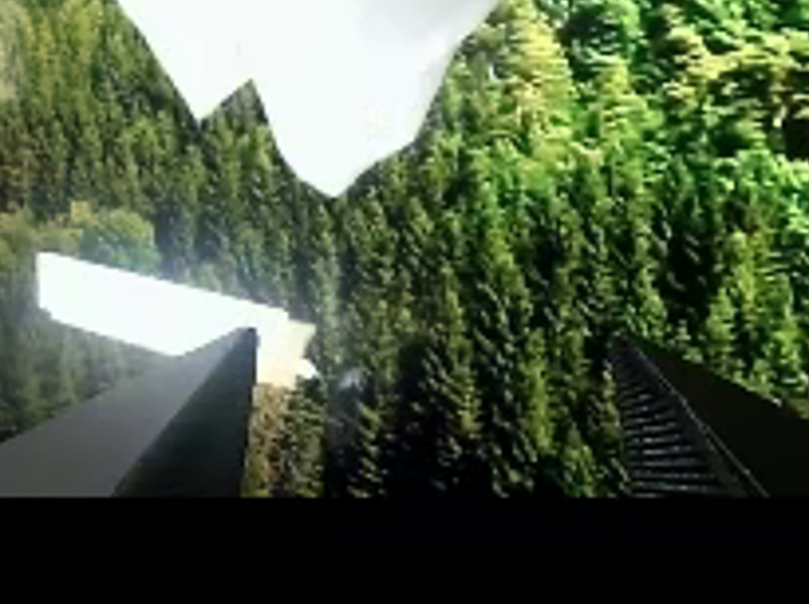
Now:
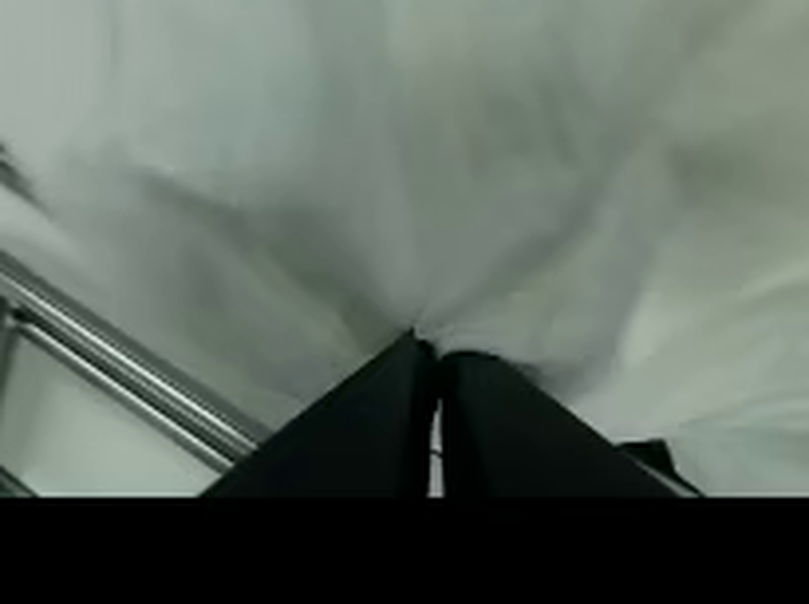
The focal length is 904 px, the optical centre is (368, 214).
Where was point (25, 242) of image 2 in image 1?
out of view
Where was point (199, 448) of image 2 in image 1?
out of view
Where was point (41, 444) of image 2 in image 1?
out of view
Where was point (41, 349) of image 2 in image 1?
out of view
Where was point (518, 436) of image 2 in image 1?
on the gripper
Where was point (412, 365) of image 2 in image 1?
on the gripper
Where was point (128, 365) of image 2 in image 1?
out of view
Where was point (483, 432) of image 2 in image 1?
on the gripper
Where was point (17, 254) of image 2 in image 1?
out of view
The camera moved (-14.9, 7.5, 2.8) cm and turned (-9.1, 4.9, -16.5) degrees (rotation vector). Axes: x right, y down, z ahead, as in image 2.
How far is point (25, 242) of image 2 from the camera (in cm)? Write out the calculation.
Same point in image 1: out of view, so can't triangulate
Estimated depth ≈ 48.9 cm
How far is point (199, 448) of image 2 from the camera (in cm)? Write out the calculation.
Same point in image 1: out of view, so can't triangulate
Estimated depth ≈ 46.1 cm
